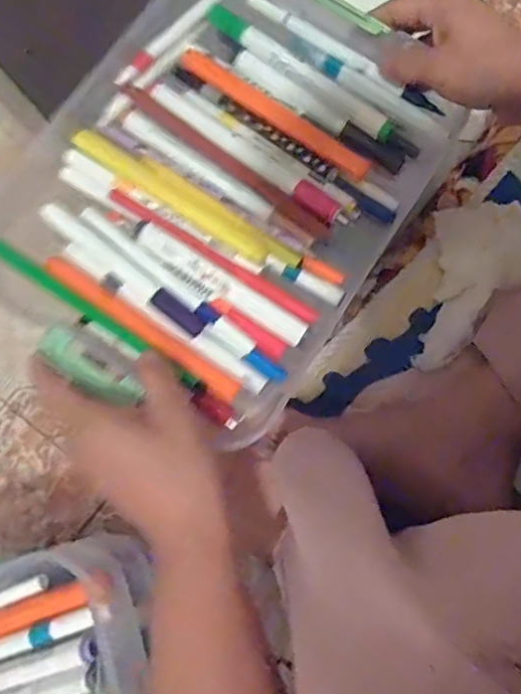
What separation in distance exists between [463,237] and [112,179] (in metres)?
0.26

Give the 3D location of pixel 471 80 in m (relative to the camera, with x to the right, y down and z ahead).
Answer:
(0.124, -0.156, 0.308)

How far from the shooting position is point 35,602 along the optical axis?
15.61 inches

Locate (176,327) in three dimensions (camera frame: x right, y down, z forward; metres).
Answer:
(-0.048, -0.014, 0.366)

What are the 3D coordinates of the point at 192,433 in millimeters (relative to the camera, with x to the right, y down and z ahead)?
(-33, 45, 322)

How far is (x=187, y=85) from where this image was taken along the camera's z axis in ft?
1.28

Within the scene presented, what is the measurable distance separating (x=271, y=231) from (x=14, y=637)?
0.30 m

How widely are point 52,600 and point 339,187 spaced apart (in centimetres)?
32.1

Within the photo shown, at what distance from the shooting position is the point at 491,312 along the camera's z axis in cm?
41.3

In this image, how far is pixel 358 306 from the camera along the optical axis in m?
0.46

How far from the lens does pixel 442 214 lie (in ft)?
1.50

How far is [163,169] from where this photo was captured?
38.0cm

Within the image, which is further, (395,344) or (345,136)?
(395,344)

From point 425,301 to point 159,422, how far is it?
0.747 feet

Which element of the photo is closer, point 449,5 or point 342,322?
point 449,5

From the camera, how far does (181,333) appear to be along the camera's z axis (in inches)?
14.42

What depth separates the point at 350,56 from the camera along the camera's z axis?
0.38 metres

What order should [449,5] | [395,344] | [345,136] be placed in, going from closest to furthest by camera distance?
[449,5] < [345,136] < [395,344]

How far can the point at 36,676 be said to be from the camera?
0.39m

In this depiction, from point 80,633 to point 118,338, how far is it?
0.18 metres

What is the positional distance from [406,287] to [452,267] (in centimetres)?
4.0

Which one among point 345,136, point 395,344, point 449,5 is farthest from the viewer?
point 395,344
